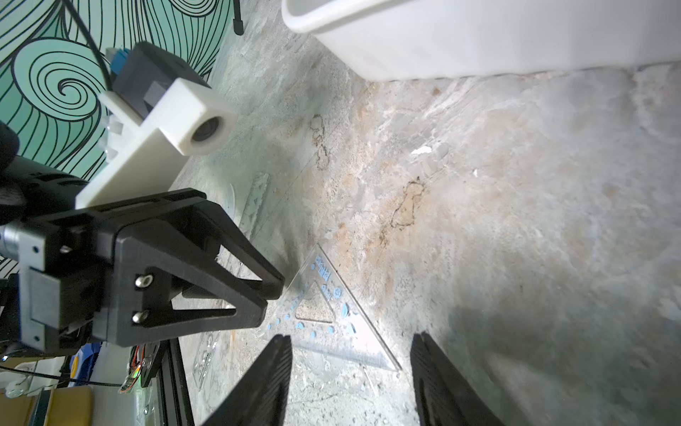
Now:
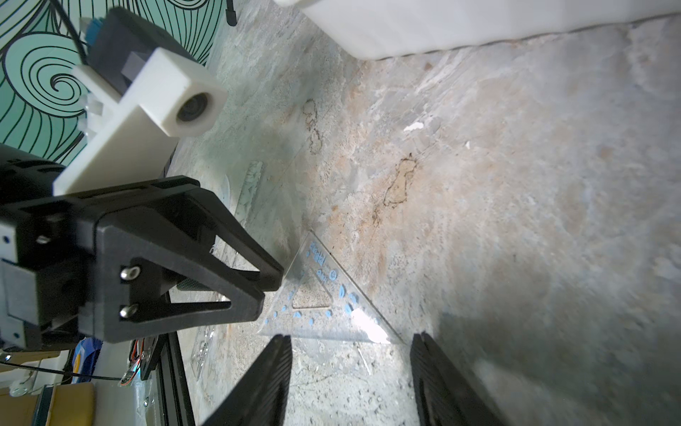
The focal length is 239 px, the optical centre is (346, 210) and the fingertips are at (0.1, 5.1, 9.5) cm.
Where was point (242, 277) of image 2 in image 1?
[247, 286]
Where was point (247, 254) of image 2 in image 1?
[251, 264]
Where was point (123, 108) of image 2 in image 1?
[144, 131]
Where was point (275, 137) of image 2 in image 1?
[281, 150]
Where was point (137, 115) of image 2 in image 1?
[156, 136]
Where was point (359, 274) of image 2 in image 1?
[365, 294]
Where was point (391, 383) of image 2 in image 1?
[397, 406]
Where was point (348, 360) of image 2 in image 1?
[353, 380]
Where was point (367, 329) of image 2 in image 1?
[373, 351]
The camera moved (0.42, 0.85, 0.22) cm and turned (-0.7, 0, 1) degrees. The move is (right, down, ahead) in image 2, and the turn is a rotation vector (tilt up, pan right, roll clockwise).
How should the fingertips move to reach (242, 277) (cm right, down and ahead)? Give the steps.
Match in image 1: (247, 286)
Lens distortion: small, but non-square pixels can throw off triangulation
Depth: about 13.4 cm
Right of the camera: about -5.8 cm
Down from the camera: about 3.5 cm
Offset = (right, down, depth) - fingertips = (-5.8, 3.5, 13.4) - (0.1, 5.1, 9.5) = (-5.9, -1.6, 3.9) cm
Between the fingers? no
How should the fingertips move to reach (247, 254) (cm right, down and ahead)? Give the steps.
Match in image 1: (251, 264)
Lens distortion: small, but non-square pixels can throw off triangulation
Depth: about 16.0 cm
Right of the camera: about -6.7 cm
Down from the camera: about 2.7 cm
Offset = (right, down, depth) - fingertips = (-6.7, 2.7, 16.0) - (0.1, 5.1, 9.5) = (-6.8, -2.4, 6.5) cm
Between the fingers? no
